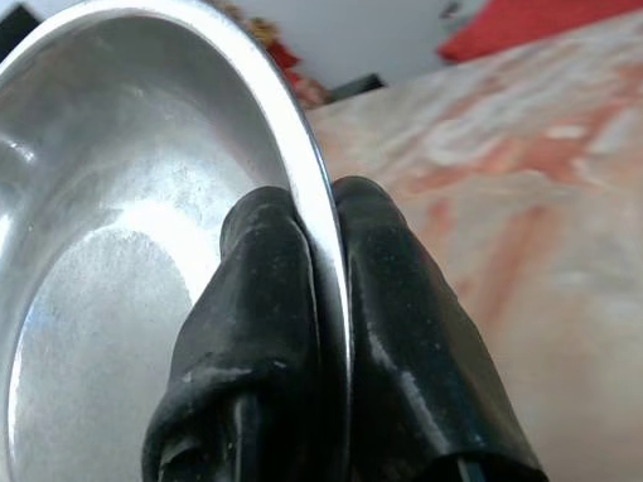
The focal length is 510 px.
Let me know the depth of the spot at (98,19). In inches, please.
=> I'd estimate 5.1 in.
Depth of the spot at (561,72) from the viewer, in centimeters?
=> 37.4 cm.
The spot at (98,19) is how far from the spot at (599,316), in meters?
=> I'd say 0.224 m.
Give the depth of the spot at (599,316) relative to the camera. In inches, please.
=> Depth: 8.9 in.
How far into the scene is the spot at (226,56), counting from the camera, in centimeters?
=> Its depth is about 9.7 cm.
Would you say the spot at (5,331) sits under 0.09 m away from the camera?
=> No
